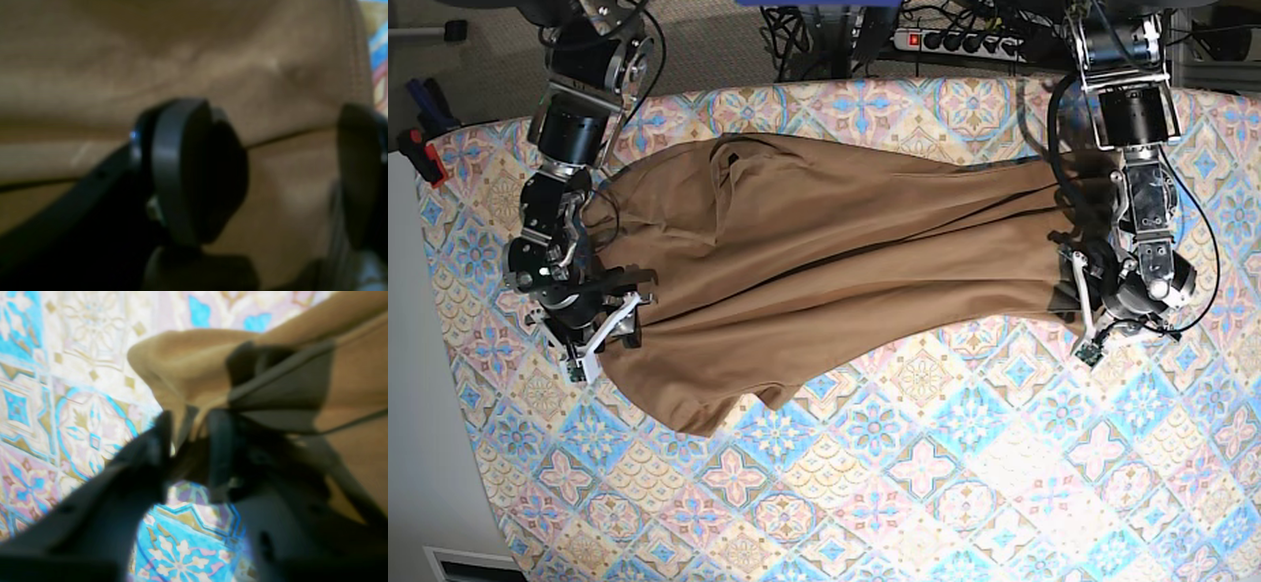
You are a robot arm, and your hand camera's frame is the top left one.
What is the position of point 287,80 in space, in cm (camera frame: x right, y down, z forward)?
(2.9, -2.0, 10.2)

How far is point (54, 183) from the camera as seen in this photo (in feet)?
0.39

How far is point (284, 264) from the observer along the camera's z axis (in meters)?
0.10

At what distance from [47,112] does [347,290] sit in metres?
0.11

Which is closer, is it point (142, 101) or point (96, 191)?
point (96, 191)

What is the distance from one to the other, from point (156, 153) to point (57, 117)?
0.05 m

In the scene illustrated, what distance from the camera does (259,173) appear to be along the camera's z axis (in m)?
0.10

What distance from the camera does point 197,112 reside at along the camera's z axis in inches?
3.50

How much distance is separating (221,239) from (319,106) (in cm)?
4.9

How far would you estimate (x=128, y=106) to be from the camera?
117mm

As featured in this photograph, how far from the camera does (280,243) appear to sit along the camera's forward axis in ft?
0.31

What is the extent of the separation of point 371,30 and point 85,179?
98 millimetres

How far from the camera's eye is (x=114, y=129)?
119 mm

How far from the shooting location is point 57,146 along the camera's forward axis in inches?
4.75

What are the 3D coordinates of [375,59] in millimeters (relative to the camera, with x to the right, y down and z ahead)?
(60, -29, 105)

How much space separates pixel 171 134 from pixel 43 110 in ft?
0.19

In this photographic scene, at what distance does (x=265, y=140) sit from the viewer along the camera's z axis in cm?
10.2

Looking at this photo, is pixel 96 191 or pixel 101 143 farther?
pixel 101 143

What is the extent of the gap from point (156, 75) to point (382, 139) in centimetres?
7.3

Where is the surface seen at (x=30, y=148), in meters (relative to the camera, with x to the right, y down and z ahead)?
(-0.050, 0.001, 0.121)
